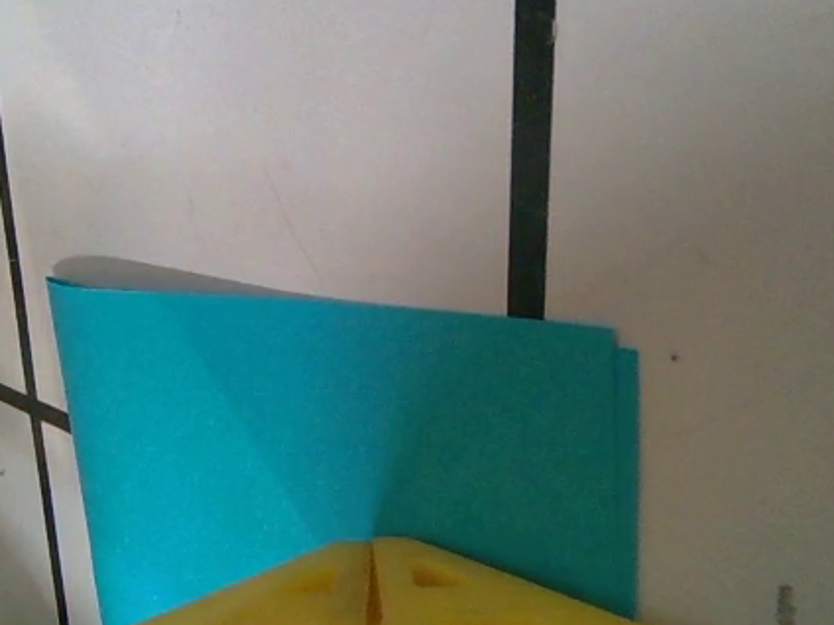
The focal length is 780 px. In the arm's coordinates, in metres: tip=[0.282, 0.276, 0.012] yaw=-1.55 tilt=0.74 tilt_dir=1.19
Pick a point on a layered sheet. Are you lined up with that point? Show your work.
Layered sheet: at (319, 413)
Where the gripper would land if it went straight down: (383, 573)
Offset right in the image ≈ -0.009 m
Offset up in the image ≈ 0.019 m
Image right, in the arm's axes = (cos(yaw), sin(yaw)) = (cos(-1.55), sin(-1.55)) = (0.021, -1.000)
Image up, in the arm's axes = (-sin(yaw), cos(yaw)) = (1.000, 0.021)
Move = offset right * image right + offset up * image up = -0.009 * (0.021, -1.000) + 0.019 * (1.000, 0.021) = (0.019, 0.009) m
Target = tip + move = (0.282, 0.276) + (0.019, 0.009) = (0.301, 0.285) m
Length of the move = sqrt(0.019^2 + 0.009^2) = 0.021 m
Lined up (within 0.02 m)? 0.021 >= 0.02, so no
